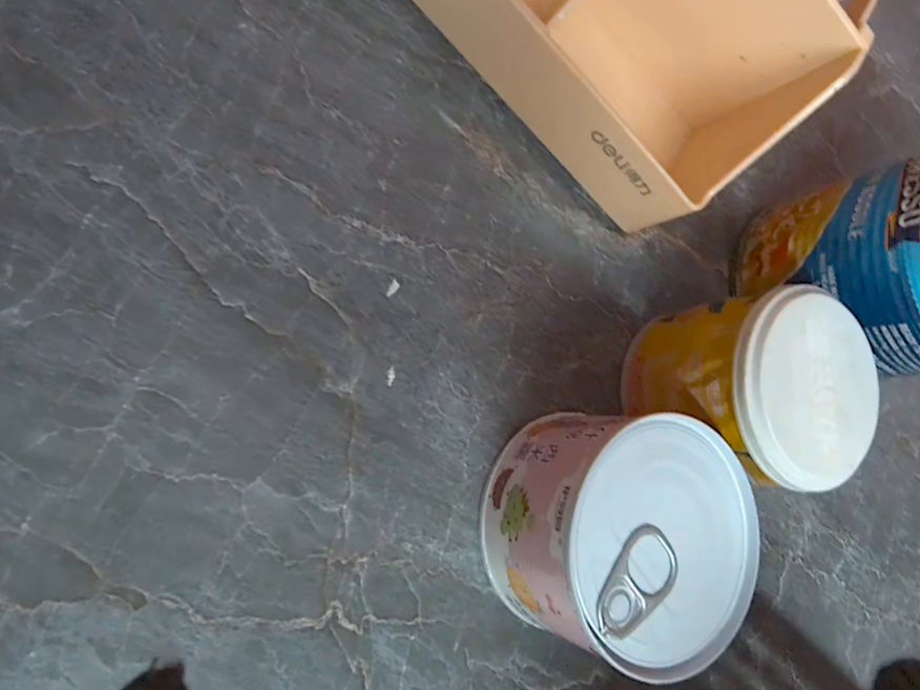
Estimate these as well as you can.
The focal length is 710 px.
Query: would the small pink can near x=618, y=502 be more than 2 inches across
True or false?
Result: true
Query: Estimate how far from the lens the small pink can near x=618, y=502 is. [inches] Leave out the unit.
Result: 8.5
